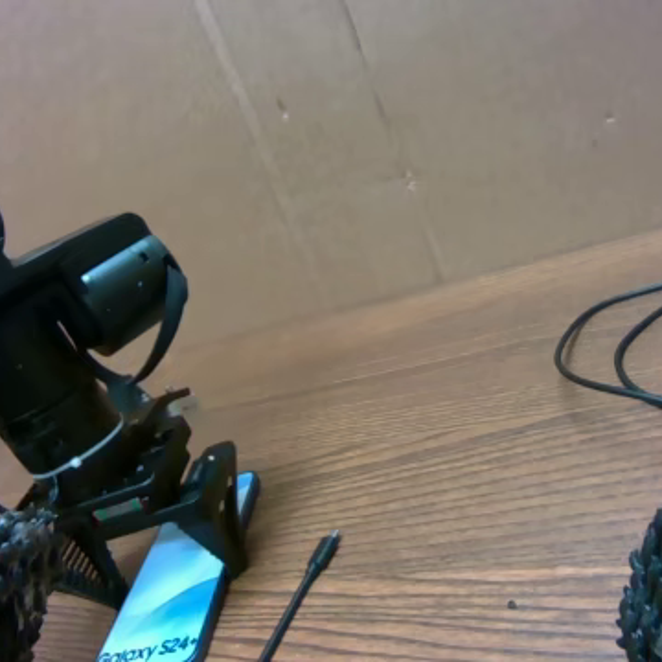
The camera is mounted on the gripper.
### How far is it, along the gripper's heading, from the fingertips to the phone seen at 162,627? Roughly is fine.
Roughly 17 centimeters ahead of the tips.

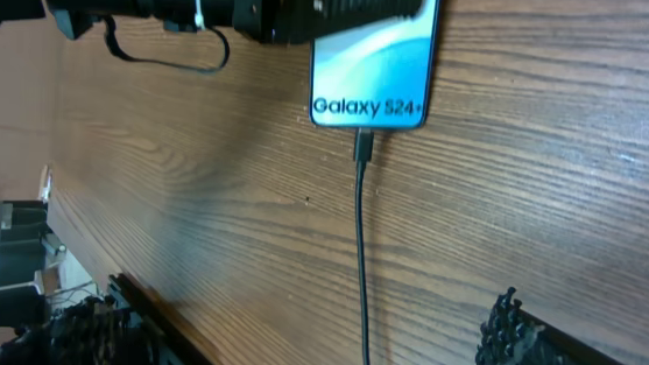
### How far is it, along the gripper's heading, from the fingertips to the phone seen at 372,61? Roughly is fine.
Roughly 17 centimeters ahead of the tips.

